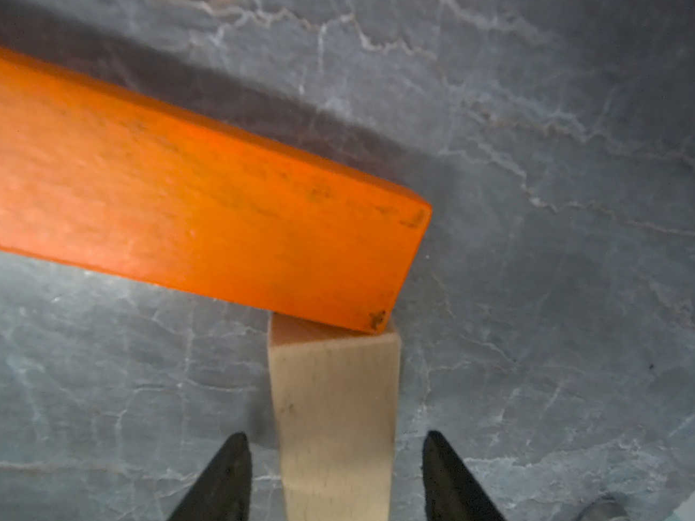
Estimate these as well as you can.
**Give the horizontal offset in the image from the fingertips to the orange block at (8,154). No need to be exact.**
5 centimeters to the left

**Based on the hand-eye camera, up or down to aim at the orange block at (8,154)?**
up

